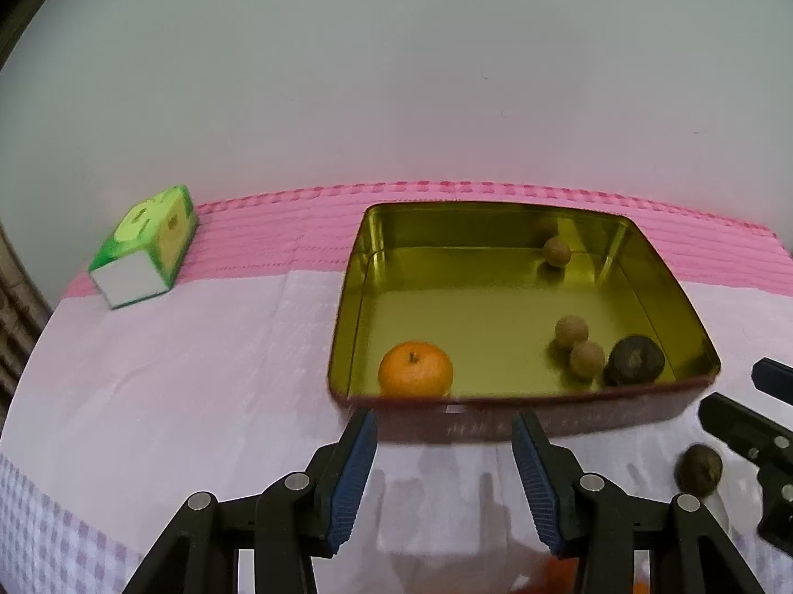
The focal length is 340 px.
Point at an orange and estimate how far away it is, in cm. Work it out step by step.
Position in the image: (414, 367)
Edges: (379, 369), (452, 369)
Span in pixels = 452 − 379 = 73 px
Physical span ≈ 4.0 cm
Depth = focal length × physical span / span in pixels = 340 × 4.0 / 73 = 18.6 cm
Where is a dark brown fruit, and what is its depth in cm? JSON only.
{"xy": [636, 360], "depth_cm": 19.4}
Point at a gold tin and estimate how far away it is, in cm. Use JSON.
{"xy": [461, 277], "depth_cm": 27.5}
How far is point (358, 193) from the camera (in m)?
0.362
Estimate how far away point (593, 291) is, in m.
0.272
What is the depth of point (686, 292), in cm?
27.7
